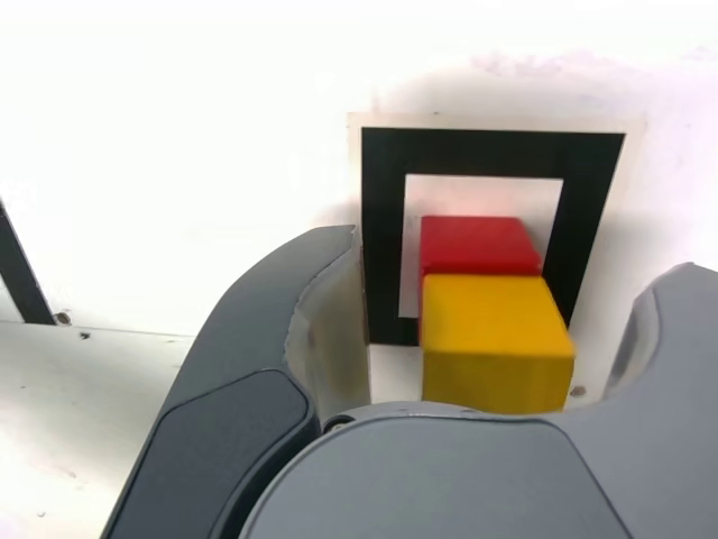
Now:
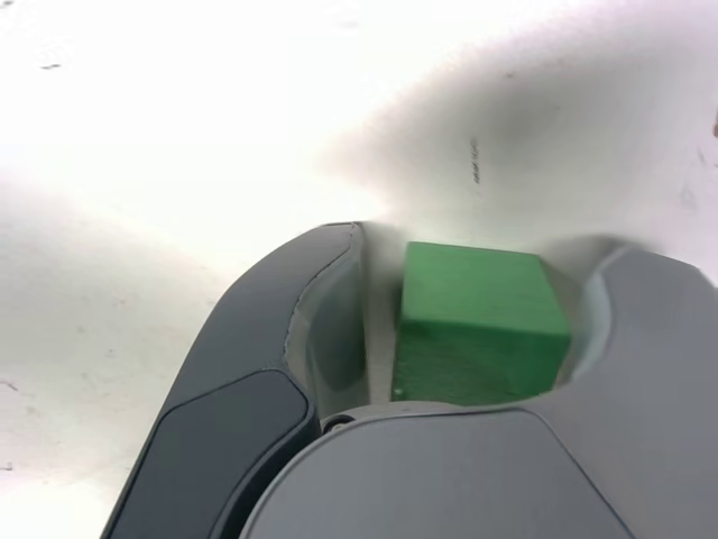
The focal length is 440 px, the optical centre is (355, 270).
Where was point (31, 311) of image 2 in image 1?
[111, 445]
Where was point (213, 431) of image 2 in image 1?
on the gripper
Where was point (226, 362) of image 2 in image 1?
on the gripper
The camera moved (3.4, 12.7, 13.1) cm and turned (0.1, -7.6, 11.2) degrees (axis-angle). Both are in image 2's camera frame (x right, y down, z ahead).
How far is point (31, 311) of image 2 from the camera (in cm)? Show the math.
In image 1: (111, 445)
Lens distortion: small
With the camera's turn undone = (111, 445) rotated by (-0.1, 7.6, -11.2) degrees = (218, 472)
Shift in x = 218 - 31 = 187 px
Pixels from centre = 218 - 355 = -137 px
Depth = (focal length * move right - pixels from centre * move ahead) / shift = (440 * 3.4 - (-137) * 13.1) / 187 = (1496 - (-1794.7)) / 187 = 3290.7 / 187 = 17.6 cm
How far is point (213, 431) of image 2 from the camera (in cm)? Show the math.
In image 1: it moves with the camera, so can't triangulate
Estimated depth ≈ 6.7 cm
